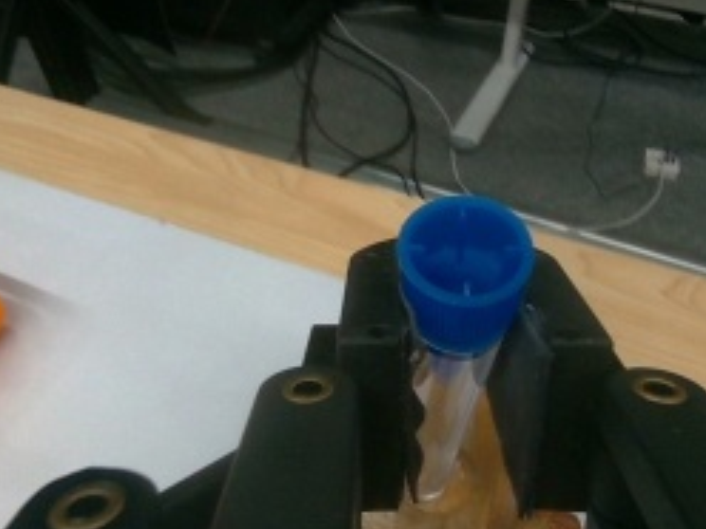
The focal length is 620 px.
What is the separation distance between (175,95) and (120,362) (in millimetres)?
1342

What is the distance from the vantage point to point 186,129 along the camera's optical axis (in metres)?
1.511

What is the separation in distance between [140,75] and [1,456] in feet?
4.438

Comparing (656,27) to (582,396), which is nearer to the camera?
(582,396)

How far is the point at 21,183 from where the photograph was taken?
0.395 metres

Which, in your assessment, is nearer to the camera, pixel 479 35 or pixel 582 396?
pixel 582 396

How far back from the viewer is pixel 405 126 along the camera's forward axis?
1501mm

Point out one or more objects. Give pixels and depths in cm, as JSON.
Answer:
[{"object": "blue cap", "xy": [465, 274], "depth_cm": 9.0}]

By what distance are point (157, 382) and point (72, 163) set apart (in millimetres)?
220

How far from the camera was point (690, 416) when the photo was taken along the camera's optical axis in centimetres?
6.3

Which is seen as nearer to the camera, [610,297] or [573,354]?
[573,354]

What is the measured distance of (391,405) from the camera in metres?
0.077

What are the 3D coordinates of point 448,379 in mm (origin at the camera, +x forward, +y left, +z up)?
(91, -14, -17)

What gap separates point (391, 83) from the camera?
1.627 metres

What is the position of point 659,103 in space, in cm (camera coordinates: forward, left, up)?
(153.5, -78.3, 41.2)

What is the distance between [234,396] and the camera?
11.36 inches

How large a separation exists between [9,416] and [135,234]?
0.118 meters

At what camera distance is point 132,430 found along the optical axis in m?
0.279
